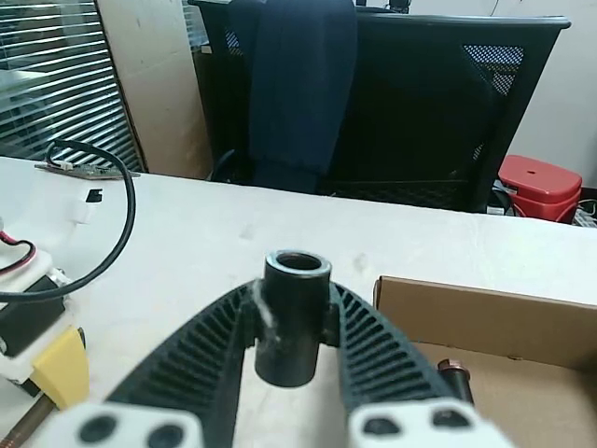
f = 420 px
[request] Does pixel <536, 57> lie beyond 40 cm of the camera? Yes or no?
[reply] Yes
[request] depth from camera for pixel <256, 187>
Measure in cm. Answer in a sentence.
[reply] I'd say 51.8 cm.
[request] Can you tell how far pixel <172, 35> is from the camera (cm)? Tell me briefly.
[reply] Maybe 141.3 cm.
[request] I'd like the distance from the camera to pixel <506, 227>. Measure in cm. Tell me briefly.
[reply] Around 45.2 cm.
[request] How far from pixel <96, 379> is pixel <256, 187> (cm)? Tell me briefly.
[reply] Around 29.9 cm.
